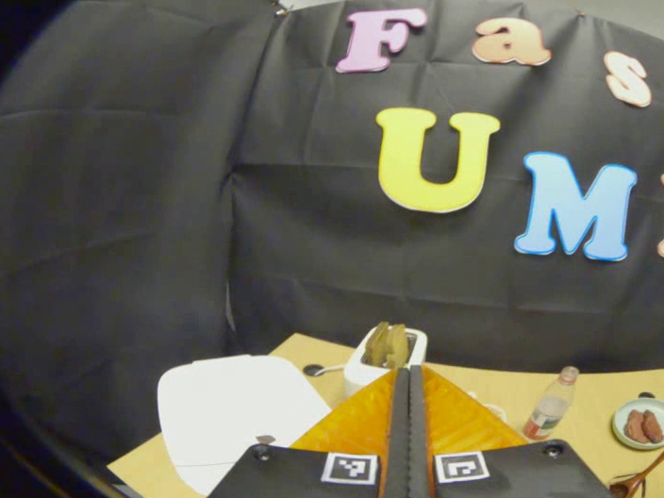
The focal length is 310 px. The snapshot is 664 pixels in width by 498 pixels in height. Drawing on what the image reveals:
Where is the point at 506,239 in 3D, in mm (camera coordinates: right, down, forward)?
(468, -28, 716)

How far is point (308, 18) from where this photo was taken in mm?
836

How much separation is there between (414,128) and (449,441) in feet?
2.81

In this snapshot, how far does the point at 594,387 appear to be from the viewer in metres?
0.49

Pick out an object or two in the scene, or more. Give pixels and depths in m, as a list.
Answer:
- table (602, 397): 0.441 m

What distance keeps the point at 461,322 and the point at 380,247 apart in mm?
351

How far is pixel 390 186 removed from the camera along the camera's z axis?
0.82 metres

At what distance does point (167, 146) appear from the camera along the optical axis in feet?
2.55

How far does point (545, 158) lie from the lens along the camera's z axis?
626mm

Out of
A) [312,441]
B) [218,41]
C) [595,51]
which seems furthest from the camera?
[218,41]

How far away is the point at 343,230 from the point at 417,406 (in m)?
0.81

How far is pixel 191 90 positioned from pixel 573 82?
3.897 ft

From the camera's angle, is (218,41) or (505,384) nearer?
(505,384)

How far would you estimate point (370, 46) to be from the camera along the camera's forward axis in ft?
2.55

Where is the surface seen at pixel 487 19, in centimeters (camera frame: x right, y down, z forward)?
(43.6, -85.5, 59.9)

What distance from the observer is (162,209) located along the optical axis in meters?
0.82

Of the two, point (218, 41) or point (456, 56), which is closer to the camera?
point (456, 56)

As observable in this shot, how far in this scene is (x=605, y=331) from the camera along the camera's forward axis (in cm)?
59.9
